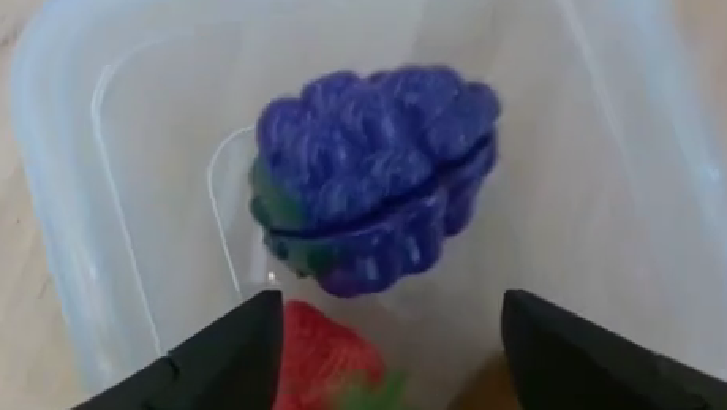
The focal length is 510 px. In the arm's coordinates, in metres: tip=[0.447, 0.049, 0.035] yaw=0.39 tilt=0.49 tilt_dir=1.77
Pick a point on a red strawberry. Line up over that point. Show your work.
Red strawberry: at (323, 382)
Where the gripper would land: (374, 312)
Gap right in the picture ≈ -0.016 m
Gap up in the picture ≈ -0.015 m
Picture right, in the arm's axes = (cos(yaw), sin(yaw)) = (cos(0.39), sin(0.39)) = (0.925, 0.380)
Picture up, in the arm's axes = (-sin(yaw), cos(yaw)) = (-0.380, 0.925)
Move = gap right × picture right + gap up × picture up = -0.016 × (0.925, 0.380) + (-0.015) × (-0.380, 0.925) = (-0.009, -0.020) m
Goal = tip + move = (0.447, 0.049) + (-0.009, -0.020) = (0.438, 0.029) m
Length of the move = √((-0.009)² + (-0.020)²) = 0.022 m
Lined up to begin with (within 0.02 m)? 0.022 ≥ 0.02, so no
